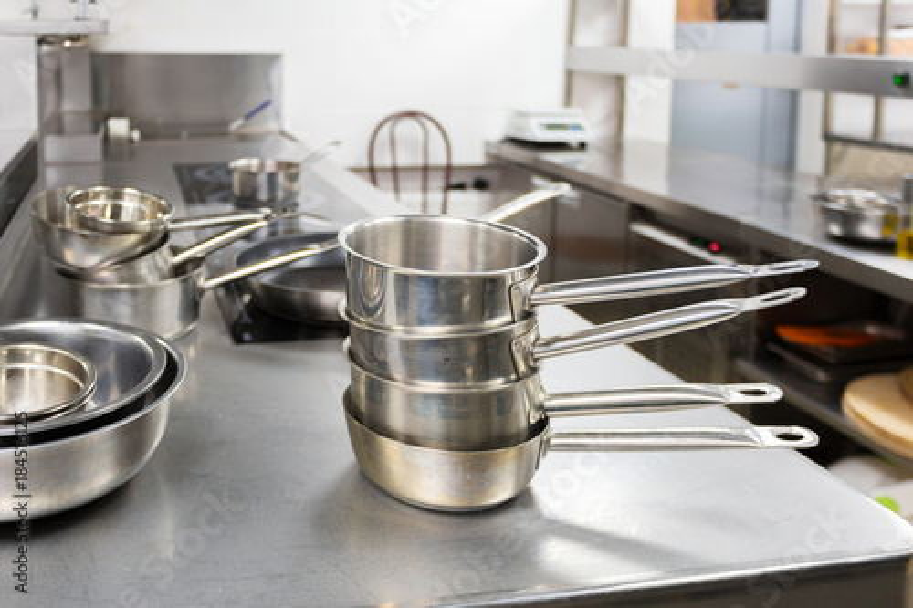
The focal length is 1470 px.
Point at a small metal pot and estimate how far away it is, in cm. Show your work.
Pixel: (526, 457)
Edges: (366, 471), (815, 435)
Size in pixels = √((815 - 366)² + (471 - 435)²) = 450 px
Actual size ≈ 36.6 cm
Depth = focal length × actual size / size in pixels = 1470 × 36.6 / 450 = 119.6 cm
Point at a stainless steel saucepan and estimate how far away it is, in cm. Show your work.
Pixel: (486, 274)
Edges: (347, 271), (811, 267)
Size in pixels = √((811 - 347)² + (271 - 267)²) = 464 px
Actual size ≈ 37.2 cm
Depth = focal length × actual size / size in pixels = 1470 × 37.2 / 464 = 117.9 cm
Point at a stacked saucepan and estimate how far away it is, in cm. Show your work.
Pixel: (493, 349)
Edges: (347, 353), (778, 393)
Size in pixels = √((778 - 347)² + (393 - 353)²) = 433 px
Actual size ≈ 34.9 cm
Depth = focal length × actual size / size in pixels = 1470 × 34.9 / 433 = 118.5 cm
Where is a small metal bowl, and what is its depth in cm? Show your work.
Pixel: (119, 210)
Edges: (68, 203), (172, 214)
Size in pixels = √((172 - 68)² + (214 - 203)²) = 105 px
Actual size ≈ 12.0 cm
Depth = focal length × actual size / size in pixels = 1470 × 12.0 / 105 = 168.0 cm
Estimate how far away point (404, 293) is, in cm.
116.8
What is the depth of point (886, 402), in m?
2.371
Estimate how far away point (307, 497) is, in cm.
123.8
